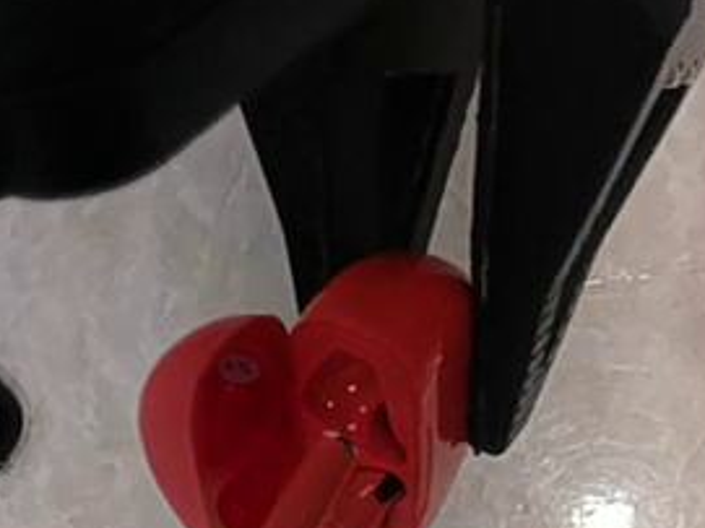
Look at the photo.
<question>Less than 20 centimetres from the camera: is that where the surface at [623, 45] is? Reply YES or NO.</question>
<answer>YES</answer>
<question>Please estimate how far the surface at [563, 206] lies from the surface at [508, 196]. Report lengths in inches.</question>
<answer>0.3 inches</answer>
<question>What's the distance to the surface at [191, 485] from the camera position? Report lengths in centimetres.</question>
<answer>12.4 centimetres</answer>
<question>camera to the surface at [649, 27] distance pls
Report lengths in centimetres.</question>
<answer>9.2 centimetres</answer>
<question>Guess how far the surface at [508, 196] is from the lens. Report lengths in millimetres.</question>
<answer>110 millimetres</answer>
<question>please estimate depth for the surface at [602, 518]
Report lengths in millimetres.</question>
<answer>281 millimetres</answer>
